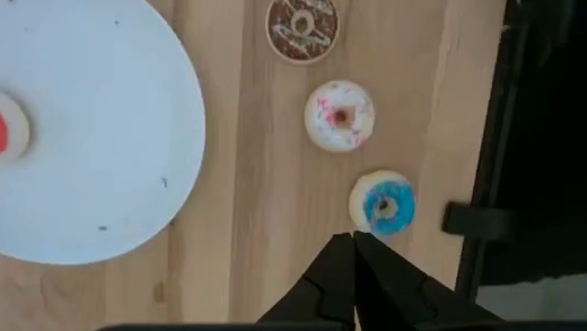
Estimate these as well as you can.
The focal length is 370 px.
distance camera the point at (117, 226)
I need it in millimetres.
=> The depth is 262 mm.
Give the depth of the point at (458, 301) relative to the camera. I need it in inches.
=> Roughly 2.4 in from the viewpoint.
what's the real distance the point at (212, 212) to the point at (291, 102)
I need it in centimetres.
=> Best guess: 10.0 cm.
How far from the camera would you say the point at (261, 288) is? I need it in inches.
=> Looks like 11.3 in.
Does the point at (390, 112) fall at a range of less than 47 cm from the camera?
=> Yes.
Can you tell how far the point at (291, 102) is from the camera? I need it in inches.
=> It's roughly 10.3 in from the lens.
